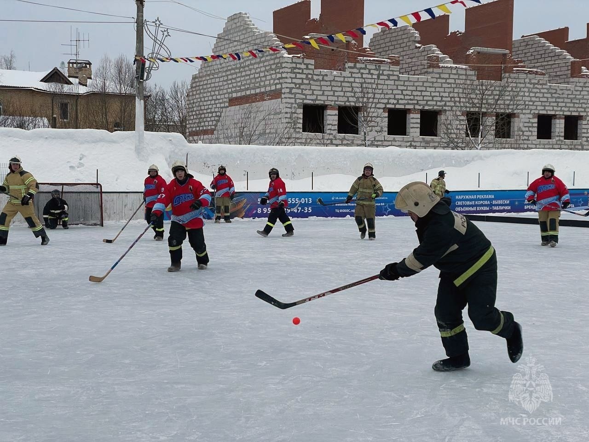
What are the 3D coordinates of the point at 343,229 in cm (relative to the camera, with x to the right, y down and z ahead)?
(108, 19, 1446)

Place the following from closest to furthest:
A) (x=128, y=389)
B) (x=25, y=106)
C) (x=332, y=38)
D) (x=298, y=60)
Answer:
1. (x=128, y=389)
2. (x=332, y=38)
3. (x=298, y=60)
4. (x=25, y=106)

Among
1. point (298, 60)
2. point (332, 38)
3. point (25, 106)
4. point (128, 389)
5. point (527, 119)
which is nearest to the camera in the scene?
point (128, 389)

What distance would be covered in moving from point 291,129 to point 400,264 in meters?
20.3

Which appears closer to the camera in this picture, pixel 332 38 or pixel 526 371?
pixel 526 371

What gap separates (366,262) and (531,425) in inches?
233

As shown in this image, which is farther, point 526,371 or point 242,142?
point 242,142

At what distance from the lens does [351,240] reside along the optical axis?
1205 centimetres

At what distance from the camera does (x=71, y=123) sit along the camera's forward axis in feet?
129

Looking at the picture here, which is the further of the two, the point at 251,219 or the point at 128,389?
the point at 251,219

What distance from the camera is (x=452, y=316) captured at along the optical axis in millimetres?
3850

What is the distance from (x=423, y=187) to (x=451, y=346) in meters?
0.98

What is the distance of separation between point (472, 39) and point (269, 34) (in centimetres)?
987

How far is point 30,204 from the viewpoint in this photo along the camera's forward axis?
1036cm

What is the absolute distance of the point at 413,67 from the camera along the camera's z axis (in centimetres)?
2689

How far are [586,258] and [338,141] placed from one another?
1581cm

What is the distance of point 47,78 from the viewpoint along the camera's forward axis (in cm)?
4238

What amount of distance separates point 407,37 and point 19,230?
19312mm

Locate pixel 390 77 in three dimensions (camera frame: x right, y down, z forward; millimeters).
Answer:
(3680, -5472, 24922)

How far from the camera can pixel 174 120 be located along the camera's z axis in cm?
3425

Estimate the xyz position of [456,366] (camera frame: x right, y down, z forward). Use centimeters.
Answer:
(96, 87, 389)

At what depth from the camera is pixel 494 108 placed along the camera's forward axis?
1033 inches

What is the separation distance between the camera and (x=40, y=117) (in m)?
39.2
